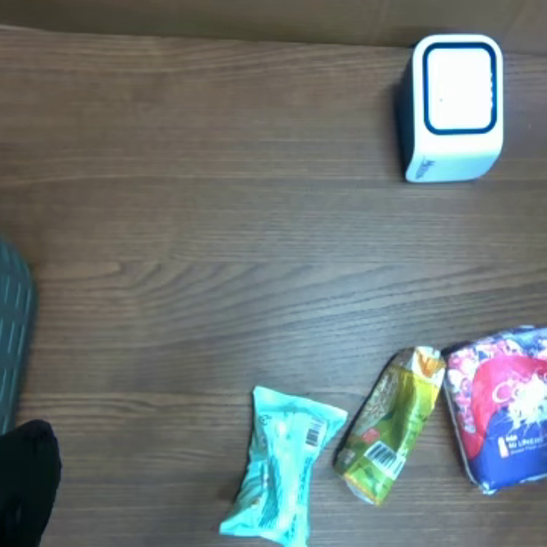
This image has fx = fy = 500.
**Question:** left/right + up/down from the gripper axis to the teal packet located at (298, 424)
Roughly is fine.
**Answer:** Left 1 cm; down 23 cm

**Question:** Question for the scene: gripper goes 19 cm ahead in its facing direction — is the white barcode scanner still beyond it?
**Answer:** Yes

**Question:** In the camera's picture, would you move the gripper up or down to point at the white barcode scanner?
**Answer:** Up

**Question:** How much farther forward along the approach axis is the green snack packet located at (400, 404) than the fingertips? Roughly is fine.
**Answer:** 26 cm

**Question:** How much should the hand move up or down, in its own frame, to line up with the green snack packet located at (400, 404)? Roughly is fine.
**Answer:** Down 21 cm

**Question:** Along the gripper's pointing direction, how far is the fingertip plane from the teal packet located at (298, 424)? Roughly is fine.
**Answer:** 26 cm

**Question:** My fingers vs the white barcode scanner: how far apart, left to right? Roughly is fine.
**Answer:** Right 13 cm

